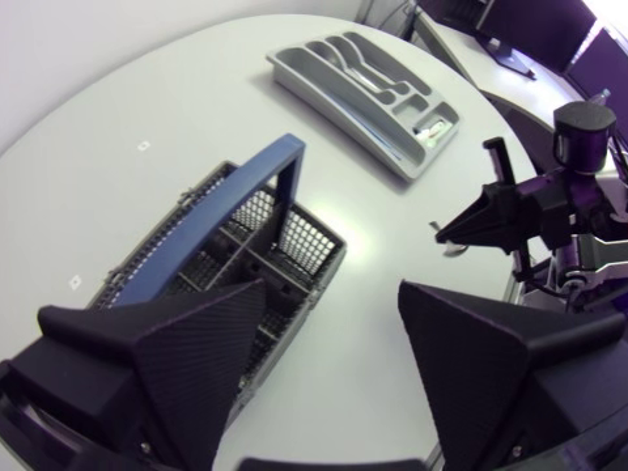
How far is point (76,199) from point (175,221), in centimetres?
Just about 24.9 cm.
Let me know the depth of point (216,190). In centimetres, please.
Around 15.8 cm.
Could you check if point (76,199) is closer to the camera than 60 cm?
Yes.
